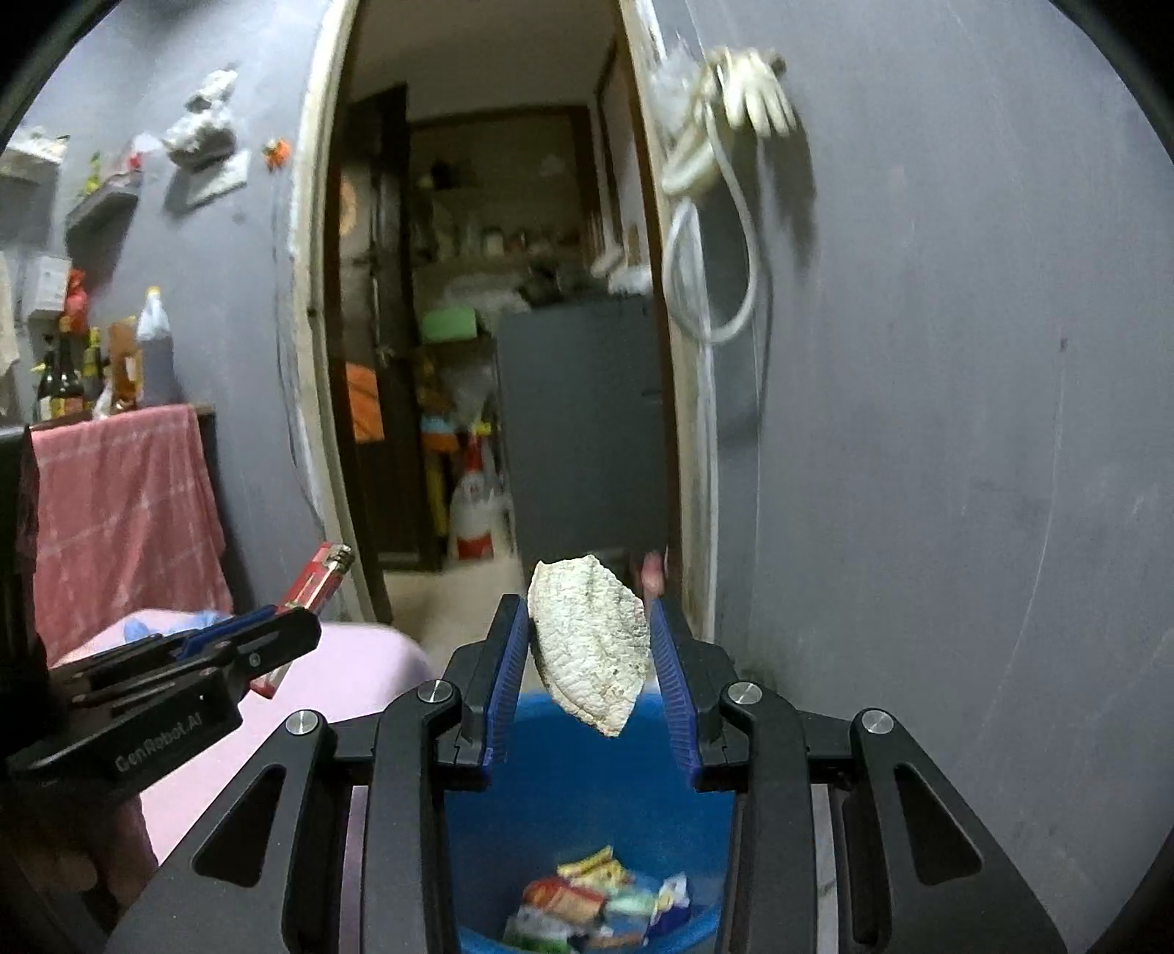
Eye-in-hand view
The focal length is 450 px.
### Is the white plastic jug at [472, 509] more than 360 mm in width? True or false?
false

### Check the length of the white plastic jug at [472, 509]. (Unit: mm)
342 mm

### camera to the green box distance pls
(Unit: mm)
1780 mm

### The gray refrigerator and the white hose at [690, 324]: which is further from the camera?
the gray refrigerator

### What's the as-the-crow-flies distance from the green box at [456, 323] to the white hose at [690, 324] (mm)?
1383 mm

